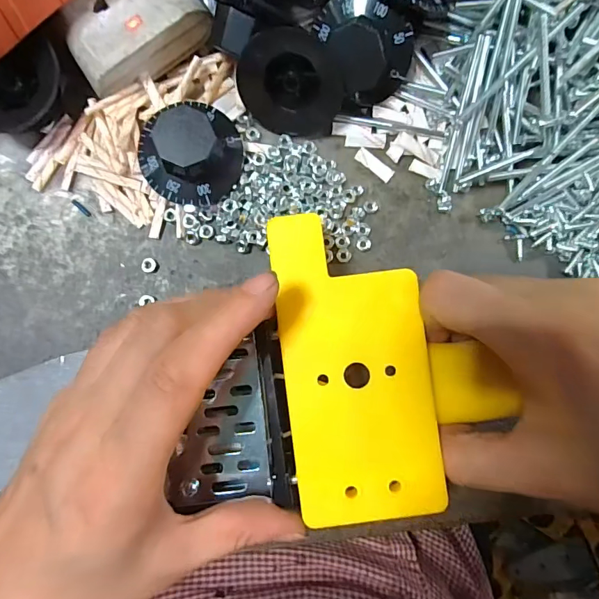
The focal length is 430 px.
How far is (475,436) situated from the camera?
6.59 inches

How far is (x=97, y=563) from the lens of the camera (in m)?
0.13

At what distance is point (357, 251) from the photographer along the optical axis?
0.22 m

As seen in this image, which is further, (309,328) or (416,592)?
(416,592)

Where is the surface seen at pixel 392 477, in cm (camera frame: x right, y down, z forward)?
(3.7, 7.1, 17.1)

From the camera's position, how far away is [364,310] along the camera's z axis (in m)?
0.17

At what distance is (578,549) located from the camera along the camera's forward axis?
0.88m

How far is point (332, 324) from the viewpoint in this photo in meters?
0.17

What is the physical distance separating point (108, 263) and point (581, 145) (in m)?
0.24

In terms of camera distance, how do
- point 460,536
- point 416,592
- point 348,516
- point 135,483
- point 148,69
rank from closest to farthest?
point 135,483
point 348,516
point 148,69
point 416,592
point 460,536

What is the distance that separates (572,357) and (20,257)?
23.6 centimetres

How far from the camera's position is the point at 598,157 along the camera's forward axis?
217 mm

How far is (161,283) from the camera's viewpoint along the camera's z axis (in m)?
0.21

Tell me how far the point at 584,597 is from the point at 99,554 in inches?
44.03

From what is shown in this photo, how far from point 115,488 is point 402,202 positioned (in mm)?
181

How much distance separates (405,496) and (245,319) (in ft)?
0.33

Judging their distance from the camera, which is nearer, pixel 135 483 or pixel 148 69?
pixel 135 483

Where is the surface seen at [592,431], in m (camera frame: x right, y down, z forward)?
(0.092, 0.042, 0.135)

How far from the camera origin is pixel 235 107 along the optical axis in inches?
8.51

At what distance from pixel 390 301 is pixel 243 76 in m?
0.12

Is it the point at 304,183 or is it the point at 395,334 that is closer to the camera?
the point at 395,334

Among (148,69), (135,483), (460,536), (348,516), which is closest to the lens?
(135,483)

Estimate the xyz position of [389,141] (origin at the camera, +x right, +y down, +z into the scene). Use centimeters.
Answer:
(4.6, -8.1, 22.2)
